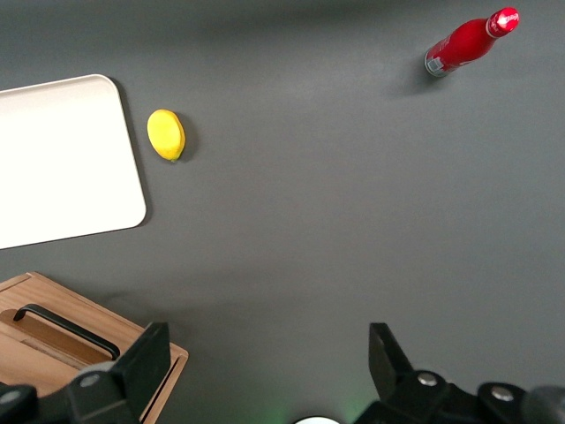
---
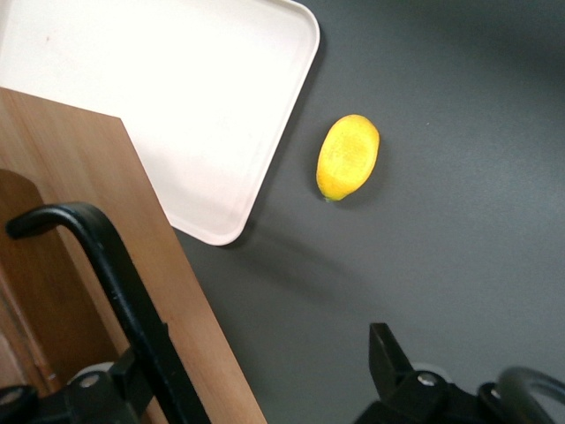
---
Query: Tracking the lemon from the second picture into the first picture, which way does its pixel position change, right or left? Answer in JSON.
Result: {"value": "left"}
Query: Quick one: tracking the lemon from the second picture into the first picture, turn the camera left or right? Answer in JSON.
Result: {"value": "left"}
